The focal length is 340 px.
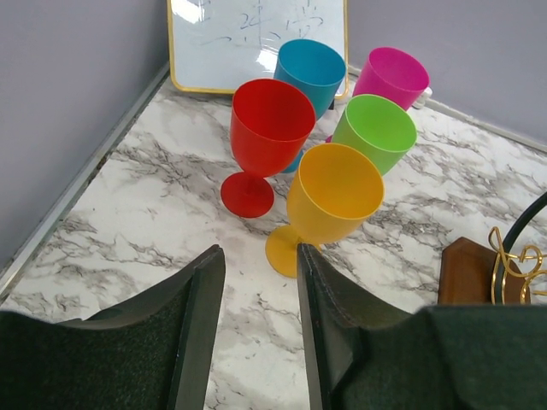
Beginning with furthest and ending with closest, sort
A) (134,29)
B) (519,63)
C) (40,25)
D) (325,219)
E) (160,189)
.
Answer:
(519,63), (134,29), (160,189), (40,25), (325,219)

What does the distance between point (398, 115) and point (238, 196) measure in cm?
22.5

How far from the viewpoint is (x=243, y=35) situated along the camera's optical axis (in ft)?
1.725

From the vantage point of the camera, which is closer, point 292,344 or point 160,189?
point 292,344

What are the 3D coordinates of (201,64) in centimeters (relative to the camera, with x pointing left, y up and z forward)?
(11.5, 22.1, 50.8)

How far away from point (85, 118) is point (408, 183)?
19.27 inches

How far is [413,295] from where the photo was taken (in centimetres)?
44.9

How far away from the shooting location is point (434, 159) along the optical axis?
1.977 ft

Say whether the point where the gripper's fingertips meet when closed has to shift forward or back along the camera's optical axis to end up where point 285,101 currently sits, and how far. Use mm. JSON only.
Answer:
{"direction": "forward", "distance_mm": 209}

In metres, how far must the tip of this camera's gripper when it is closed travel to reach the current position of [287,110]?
0.249

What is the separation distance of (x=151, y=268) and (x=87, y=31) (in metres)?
0.285

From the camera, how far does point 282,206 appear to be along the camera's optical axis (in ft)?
1.553

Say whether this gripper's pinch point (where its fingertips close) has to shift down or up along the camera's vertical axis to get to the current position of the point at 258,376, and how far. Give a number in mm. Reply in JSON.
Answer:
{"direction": "down", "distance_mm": 160}

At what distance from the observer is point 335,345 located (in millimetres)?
64

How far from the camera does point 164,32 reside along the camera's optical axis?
22.29 inches

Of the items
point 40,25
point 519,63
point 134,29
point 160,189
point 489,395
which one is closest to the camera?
point 489,395

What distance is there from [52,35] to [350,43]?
52.2 centimetres

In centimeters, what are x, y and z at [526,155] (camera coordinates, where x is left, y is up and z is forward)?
(-51.2, 11.0, 67.8)

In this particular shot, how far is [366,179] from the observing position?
324 millimetres

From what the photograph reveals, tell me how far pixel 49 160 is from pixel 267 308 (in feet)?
1.028

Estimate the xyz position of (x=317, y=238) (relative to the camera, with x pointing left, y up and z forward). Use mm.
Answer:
(-40, -28, 328)

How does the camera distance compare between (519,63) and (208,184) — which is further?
(519,63)

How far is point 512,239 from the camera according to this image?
463 millimetres

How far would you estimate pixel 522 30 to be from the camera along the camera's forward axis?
0.565m

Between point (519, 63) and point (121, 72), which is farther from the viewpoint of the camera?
point (519, 63)

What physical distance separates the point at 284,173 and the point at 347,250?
0.146m

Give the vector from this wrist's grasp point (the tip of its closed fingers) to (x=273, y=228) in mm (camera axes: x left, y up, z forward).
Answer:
(-2, -7, 303)
